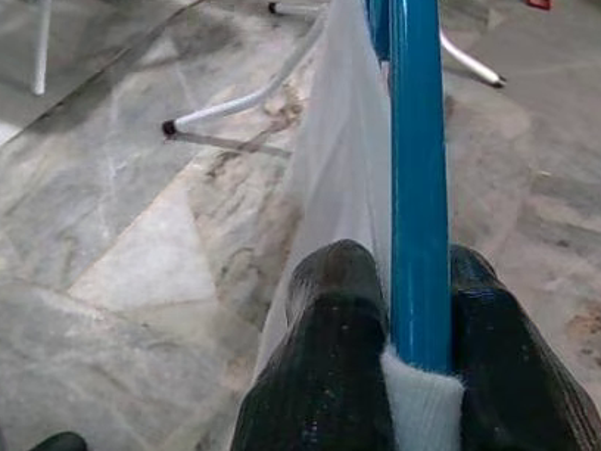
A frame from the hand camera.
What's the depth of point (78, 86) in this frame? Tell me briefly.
Maybe 1.309 metres.
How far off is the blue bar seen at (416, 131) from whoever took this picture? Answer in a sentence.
It's about 0.073 metres away.
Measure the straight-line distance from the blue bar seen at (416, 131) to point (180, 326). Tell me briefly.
Around 0.959 metres.
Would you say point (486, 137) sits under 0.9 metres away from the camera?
No
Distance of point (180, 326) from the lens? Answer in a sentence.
I'd estimate 0.993 metres.
